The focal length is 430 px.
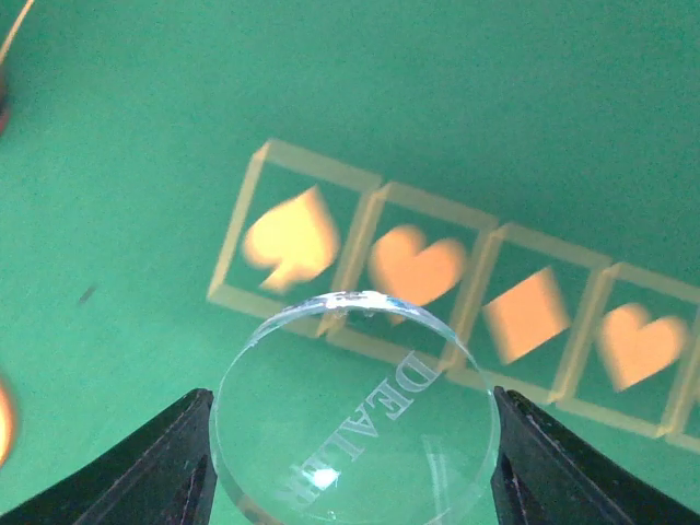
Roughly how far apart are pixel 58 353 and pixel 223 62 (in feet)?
0.390

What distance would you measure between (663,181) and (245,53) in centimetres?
16.2

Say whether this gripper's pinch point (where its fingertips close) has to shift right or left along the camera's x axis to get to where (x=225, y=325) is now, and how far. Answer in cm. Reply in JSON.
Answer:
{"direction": "left", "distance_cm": 4.5}

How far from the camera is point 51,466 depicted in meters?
0.151

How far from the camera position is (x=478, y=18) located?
0.505ft

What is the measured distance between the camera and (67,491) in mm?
56

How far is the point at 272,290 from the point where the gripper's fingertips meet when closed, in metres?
0.069

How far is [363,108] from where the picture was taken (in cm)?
15.3

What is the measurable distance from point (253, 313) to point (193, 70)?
0.291ft

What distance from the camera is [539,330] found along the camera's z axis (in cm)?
15.9

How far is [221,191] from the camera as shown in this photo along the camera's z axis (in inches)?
5.96

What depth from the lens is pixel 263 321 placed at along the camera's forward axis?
0.154 m

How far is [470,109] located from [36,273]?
0.545 feet

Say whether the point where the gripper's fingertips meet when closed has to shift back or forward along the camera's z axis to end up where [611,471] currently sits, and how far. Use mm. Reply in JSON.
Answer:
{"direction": "back", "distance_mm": 34}

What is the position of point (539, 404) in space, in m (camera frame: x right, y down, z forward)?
(0.072, 0.053, 0.159)

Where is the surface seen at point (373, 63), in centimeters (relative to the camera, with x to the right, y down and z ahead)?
(0.9, -7.1, 15.3)

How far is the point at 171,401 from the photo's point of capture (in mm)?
153

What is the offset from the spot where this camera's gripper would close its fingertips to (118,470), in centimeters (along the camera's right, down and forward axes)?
(-3.5, -0.4, -3.4)

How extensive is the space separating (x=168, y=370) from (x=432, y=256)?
0.104 meters

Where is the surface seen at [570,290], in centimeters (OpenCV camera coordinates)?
(8.3, 1.0, 15.9)

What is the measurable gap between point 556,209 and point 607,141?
32 millimetres

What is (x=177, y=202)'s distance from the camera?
151mm
